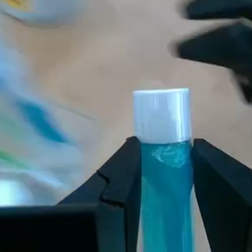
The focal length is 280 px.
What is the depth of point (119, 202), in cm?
6.0
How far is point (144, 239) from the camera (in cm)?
10.3
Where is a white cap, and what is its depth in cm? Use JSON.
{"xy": [163, 112], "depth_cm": 10.1}
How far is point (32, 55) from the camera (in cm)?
31.7
